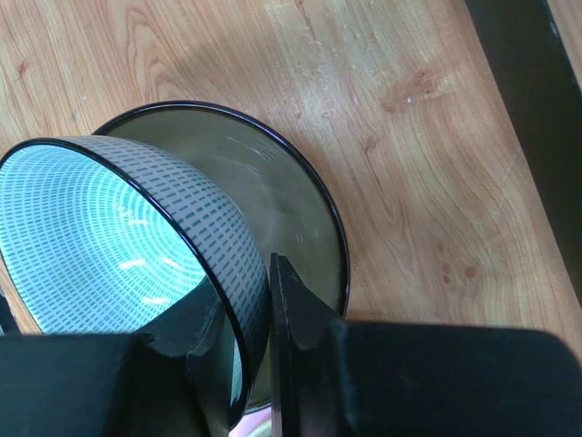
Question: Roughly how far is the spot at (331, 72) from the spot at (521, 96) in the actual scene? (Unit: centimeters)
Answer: 8.3

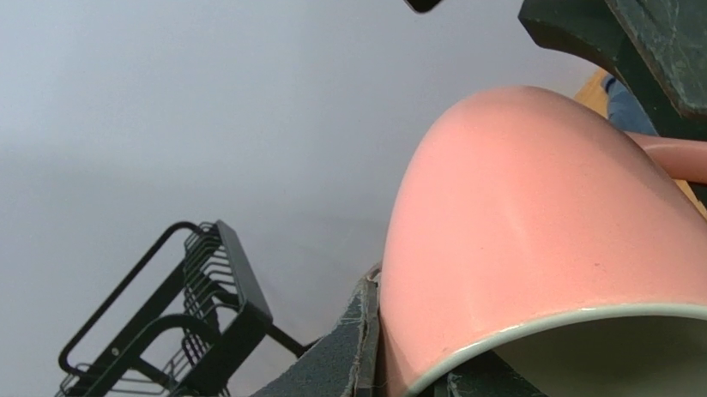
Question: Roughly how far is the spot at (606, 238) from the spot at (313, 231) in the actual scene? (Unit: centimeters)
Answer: 58.9

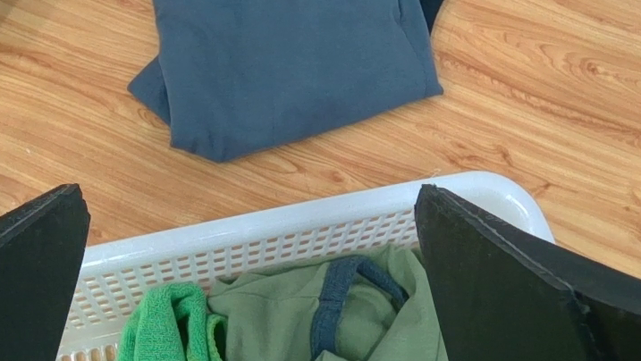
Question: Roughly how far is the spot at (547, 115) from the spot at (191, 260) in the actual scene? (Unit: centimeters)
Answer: 33.1

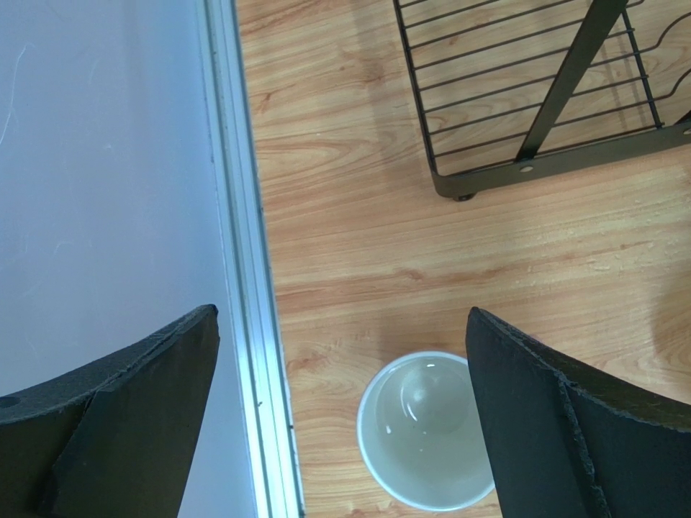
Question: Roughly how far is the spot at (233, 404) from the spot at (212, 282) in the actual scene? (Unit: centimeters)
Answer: 10.6

